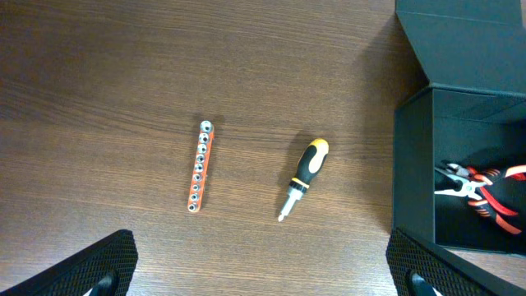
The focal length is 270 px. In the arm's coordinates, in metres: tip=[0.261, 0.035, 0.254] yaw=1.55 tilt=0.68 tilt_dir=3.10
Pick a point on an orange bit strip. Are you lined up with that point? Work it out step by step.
Orange bit strip: pixel (199, 167)
Where the gripper would land if lowered straight down: (259, 217)
Error right in the image ≈ -0.078 m
Error up in the image ≈ 0.064 m
Image right, in the arm's axes = (cos(yaw), sin(yaw)) = (cos(1.55), sin(1.55)) = (0.021, 1.000)
Image up, in the arm's axes = (-sin(yaw), cos(yaw)) = (-1.000, 0.021)
Move = error right · image right + error up · image up = -0.078 · (0.021, 1.000) + 0.064 · (-1.000, 0.021) = (-0.066, -0.077) m
New position = tip + move = (0.261, 0.035) + (-0.066, -0.077) = (0.195, -0.042) m
Length of the move = √((-0.066)² + (-0.077)²) = 0.101 m
Lined up (within 0.02 m)? 0.101 ≥ 0.02, so no
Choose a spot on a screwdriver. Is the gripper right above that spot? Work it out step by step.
Screwdriver: pixel (303, 178)
Where the gripper would land if lowered straight down: (259, 217)
Error right in the image ≈ 0.056 m
Error up in the image ≈ 0.050 m
Image right, in the arm's axes = (cos(yaw), sin(yaw)) = (cos(1.55), sin(1.55)) = (0.021, 1.000)
Image up, in the arm's axes = (-sin(yaw), cos(yaw)) = (-1.000, 0.021)
Move = error right · image right + error up · image up = 0.056 · (0.021, 1.000) + 0.050 · (-1.000, 0.021) = (-0.049, 0.057) m
New position = tip + move = (0.261, 0.035) + (-0.049, 0.057) = (0.212, 0.092) m
Length of the move = √((-0.049)² + 0.057²) = 0.075 m
Lined up (within 0.02 m)? 0.075 ≥ 0.02, so no
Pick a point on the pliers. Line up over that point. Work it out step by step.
Pliers: pixel (481, 185)
Where the gripper would land if lowered straight down: (259, 217)
Error right in the image ≈ 0.295 m
Error up in the image ≈ 0.044 m
Image right, in the arm's axes = (cos(yaw), sin(yaw)) = (cos(1.55), sin(1.55)) = (0.021, 1.000)
Image up, in the arm's axes = (-sin(yaw), cos(yaw)) = (-1.000, 0.021)
Move = error right · image right + error up · image up = 0.295 · (0.021, 1.000) + 0.044 · (-1.000, 0.021) = (-0.038, 0.296) m
New position = tip + move = (0.261, 0.035) + (-0.038, 0.296) = (0.223, 0.331) m
Length of the move = √((-0.038)² + 0.296²) = 0.298 m
Lined up to begin with (within 0.02 m)? 0.298 ≥ 0.02, so no
